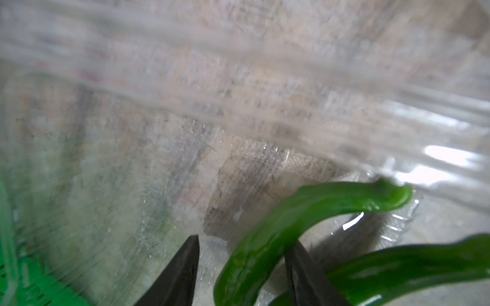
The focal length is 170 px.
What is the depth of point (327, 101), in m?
0.078
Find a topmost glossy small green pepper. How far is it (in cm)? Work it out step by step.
Location: (259, 251)
Endpoints: (214, 288), (372, 182)
Span in pixels = √((372 - 214)² + (288 - 182)²) = 190 px
True span ≈ 8.9 cm
Depth = focal length · true span / span in pixels = 170 · 8.9 / 190 = 8.0 cm
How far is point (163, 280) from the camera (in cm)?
6.4
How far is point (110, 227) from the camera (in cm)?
12.2
